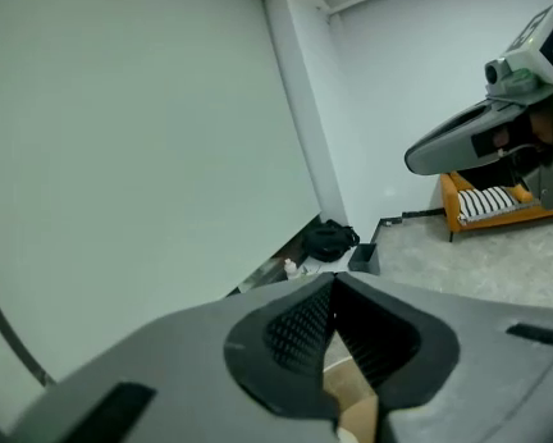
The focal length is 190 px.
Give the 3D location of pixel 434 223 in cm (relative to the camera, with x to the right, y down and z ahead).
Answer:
(175.2, 10.3, 174.0)

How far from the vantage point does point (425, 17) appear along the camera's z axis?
87.1 cm

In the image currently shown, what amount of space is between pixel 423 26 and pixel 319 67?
4.400 feet

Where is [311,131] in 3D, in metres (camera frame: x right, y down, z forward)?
(0.239, -0.660, 1.299)

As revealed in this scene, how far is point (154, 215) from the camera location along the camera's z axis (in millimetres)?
724

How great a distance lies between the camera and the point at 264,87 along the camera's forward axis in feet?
3.62

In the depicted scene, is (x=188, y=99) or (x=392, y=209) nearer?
(x=188, y=99)

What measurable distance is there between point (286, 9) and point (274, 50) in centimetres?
35.1

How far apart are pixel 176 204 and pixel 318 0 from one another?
2262 mm

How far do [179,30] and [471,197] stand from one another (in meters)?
2.48

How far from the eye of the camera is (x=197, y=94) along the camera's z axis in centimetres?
79.7

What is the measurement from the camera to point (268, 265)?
1570 millimetres

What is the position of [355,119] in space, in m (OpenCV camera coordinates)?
(0.818, -1.093, 1.764)

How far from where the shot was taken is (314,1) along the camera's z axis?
1.15 meters

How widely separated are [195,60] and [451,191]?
6.799ft

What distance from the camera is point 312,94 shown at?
45.75 inches

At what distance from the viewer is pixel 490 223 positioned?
1.03m

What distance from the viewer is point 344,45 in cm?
151.7

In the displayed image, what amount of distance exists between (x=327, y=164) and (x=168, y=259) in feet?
3.75

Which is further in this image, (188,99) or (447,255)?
(447,255)

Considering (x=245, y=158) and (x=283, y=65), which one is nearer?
(x=245, y=158)
